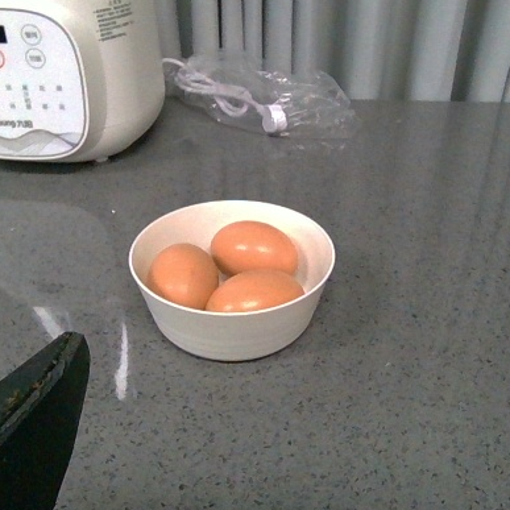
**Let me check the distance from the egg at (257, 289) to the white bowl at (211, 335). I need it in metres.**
Close to 0.034 metres.

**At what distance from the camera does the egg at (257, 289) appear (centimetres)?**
I'd estimate 27.7 centimetres.

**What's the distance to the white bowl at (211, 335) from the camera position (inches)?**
Approximately 10.7 inches.

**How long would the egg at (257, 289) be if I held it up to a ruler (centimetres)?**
Around 5.0 centimetres, longest side.

